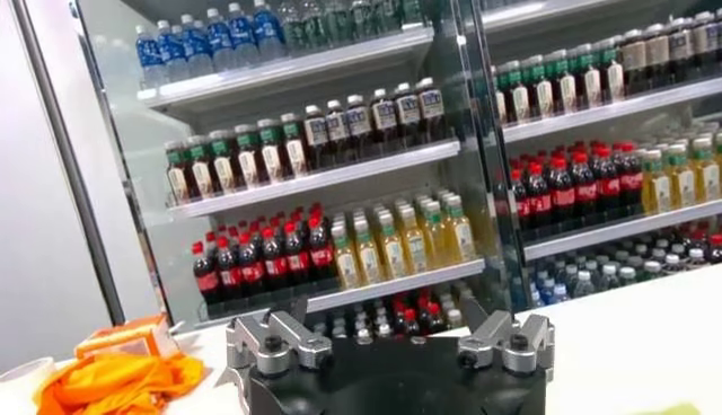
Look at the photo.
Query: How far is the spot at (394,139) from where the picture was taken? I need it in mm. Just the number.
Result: 1101
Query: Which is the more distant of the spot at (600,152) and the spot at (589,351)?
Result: spot at (600,152)
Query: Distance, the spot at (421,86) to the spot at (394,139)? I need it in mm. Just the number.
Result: 172
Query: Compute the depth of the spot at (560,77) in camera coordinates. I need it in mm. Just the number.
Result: 1095
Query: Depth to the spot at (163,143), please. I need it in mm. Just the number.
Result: 1132
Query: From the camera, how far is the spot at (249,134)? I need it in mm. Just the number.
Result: 1065
